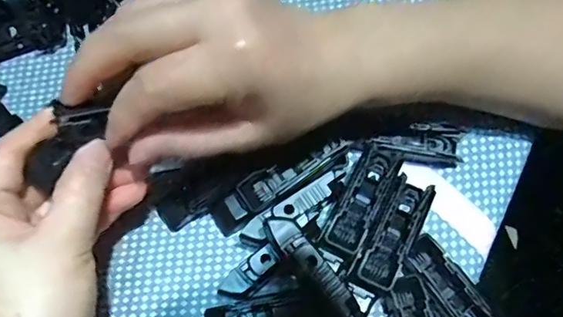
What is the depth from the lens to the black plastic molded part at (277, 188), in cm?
25.3
